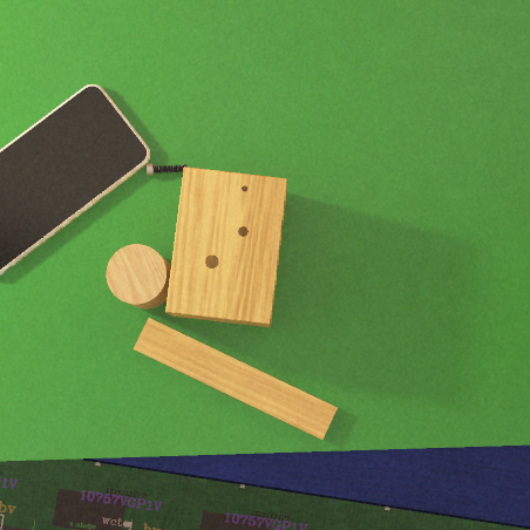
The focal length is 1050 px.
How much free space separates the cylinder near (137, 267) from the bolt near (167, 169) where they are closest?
2in
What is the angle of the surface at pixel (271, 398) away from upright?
90 degrees
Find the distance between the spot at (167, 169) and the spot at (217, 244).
4in
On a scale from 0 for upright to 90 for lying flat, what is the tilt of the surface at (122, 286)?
90 degrees
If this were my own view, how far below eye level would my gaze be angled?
84 degrees
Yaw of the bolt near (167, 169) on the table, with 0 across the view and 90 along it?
3 degrees
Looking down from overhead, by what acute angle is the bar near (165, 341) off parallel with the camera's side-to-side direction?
26 degrees
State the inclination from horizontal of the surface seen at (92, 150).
0 degrees
